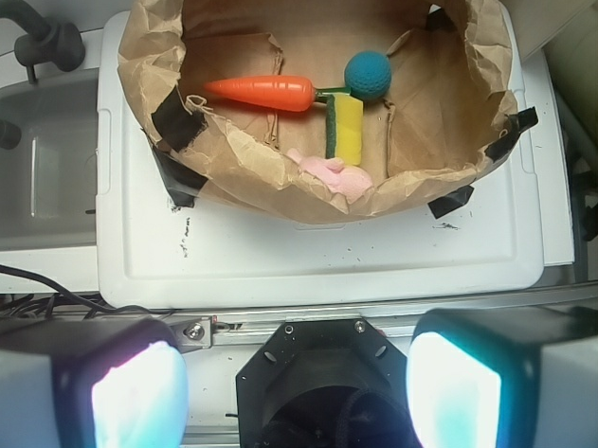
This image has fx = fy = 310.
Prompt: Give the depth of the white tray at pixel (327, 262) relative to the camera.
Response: Measured from the camera, the white tray at pixel (327, 262) is 282 mm away.

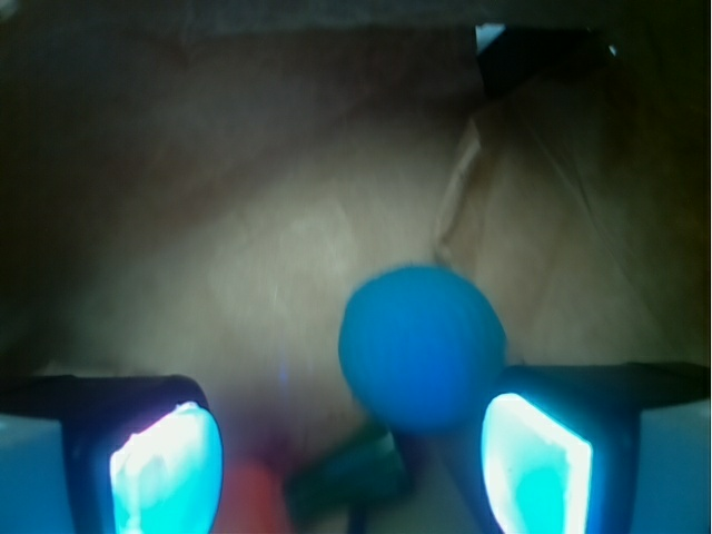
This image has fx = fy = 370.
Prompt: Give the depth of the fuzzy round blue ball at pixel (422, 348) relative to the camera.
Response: Measured from the camera, the fuzzy round blue ball at pixel (422, 348) is 83 mm away.

